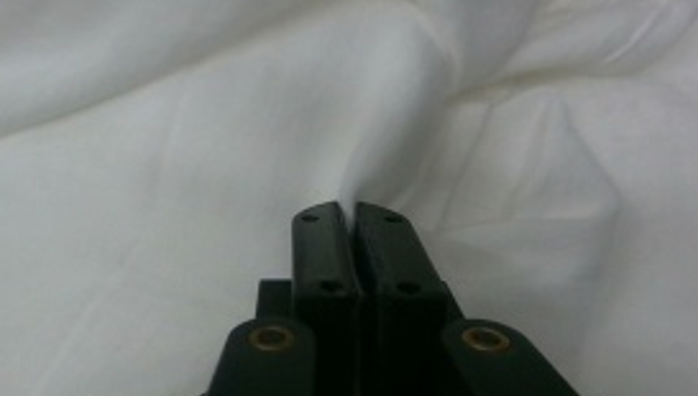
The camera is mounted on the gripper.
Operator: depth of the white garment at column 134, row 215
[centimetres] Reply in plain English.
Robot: The camera sees the white garment at column 134, row 215 at a depth of 16.8 centimetres.
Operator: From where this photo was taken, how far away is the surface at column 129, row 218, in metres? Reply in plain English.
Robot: The distance from the camera to the surface at column 129, row 218 is 0.168 metres.
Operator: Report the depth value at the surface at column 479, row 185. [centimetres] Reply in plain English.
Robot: Measured from the camera, the surface at column 479, row 185 is 16.5 centimetres away.
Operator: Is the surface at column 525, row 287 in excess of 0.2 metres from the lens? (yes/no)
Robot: no
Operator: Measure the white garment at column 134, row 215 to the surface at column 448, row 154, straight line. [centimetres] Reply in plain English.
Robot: The estimated distance from the surface at column 448, row 154 to the white garment at column 134, row 215 is 9.8 centimetres.
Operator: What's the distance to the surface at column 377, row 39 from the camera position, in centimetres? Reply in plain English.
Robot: The distance from the camera to the surface at column 377, row 39 is 17.3 centimetres.
